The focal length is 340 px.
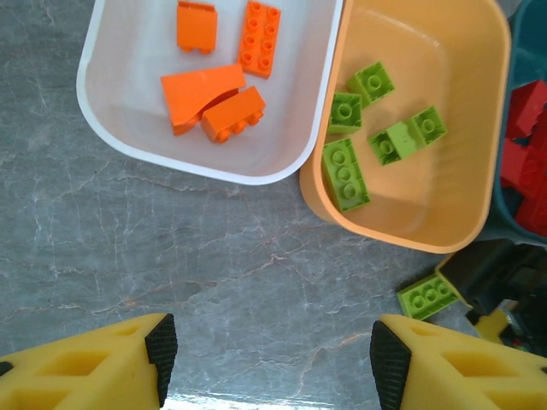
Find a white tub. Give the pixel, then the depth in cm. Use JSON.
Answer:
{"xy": [129, 69], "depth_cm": 27.0}

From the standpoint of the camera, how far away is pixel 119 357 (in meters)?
0.07

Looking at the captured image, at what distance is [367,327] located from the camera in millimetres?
318

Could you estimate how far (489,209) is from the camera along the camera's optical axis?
300 millimetres

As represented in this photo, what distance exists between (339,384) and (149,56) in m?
0.33

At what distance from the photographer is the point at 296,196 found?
308 mm

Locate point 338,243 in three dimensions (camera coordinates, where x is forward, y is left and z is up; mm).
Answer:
(316, -64, -35)

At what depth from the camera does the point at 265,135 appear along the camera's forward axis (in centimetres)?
29.8

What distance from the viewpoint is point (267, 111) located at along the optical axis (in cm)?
30.1

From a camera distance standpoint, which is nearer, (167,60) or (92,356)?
(92,356)

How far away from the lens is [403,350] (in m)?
0.07

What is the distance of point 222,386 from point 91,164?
210 mm

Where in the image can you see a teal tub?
(517, 51)

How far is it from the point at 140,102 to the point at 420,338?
269mm

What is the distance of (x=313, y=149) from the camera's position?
24.9 centimetres

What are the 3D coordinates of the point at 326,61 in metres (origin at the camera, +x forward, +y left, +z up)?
(0.250, -0.043, 0.108)

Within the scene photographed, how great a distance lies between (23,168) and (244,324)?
0.697ft

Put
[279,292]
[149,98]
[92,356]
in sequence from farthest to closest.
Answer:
[279,292] → [149,98] → [92,356]

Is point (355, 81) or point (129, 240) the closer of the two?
point (129, 240)

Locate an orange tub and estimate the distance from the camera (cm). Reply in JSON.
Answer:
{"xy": [427, 189], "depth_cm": 33.5}
